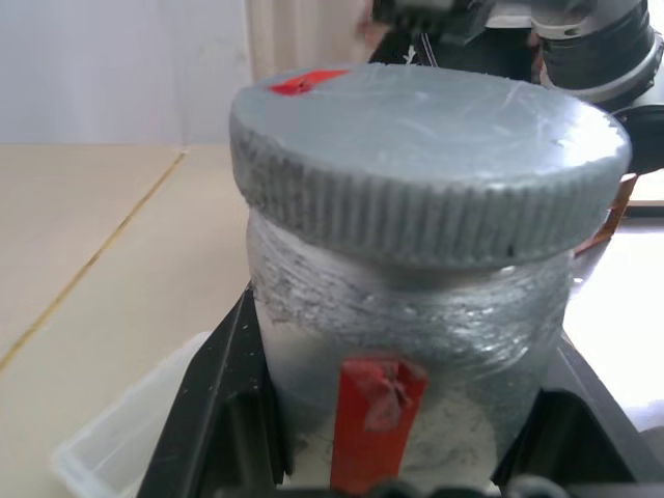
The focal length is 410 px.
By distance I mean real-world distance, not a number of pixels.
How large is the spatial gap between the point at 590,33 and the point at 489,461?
10.54 inches

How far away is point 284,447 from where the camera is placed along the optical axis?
0.067 metres

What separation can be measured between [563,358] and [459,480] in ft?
0.085

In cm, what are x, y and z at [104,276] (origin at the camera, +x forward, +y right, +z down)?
(34.4, -19.3, 2.2)

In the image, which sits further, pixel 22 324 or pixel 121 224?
pixel 121 224

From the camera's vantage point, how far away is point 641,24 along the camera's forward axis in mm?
234

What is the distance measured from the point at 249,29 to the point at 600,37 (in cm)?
69.8

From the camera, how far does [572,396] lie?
6.0 cm

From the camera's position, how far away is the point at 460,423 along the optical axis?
2.29 inches

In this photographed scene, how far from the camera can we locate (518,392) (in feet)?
0.195

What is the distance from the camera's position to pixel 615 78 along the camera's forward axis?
0.824 ft

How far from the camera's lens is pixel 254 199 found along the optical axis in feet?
0.186

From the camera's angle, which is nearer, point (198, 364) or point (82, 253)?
point (198, 364)

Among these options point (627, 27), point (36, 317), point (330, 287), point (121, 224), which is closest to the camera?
point (330, 287)

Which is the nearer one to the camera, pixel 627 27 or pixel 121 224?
pixel 627 27

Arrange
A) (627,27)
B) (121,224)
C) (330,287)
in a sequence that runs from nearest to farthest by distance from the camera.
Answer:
(330,287) → (627,27) → (121,224)

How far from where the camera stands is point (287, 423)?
64mm

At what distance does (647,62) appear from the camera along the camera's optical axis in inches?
9.76

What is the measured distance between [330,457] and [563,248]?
0.148 feet

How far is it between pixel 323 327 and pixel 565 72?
283 millimetres

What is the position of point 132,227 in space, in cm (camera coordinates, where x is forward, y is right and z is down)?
(41.2, -20.2, -2.3)

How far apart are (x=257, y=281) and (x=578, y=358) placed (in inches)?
2.09

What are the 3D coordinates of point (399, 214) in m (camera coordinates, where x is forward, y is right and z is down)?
(0.050, 0.008, -0.004)
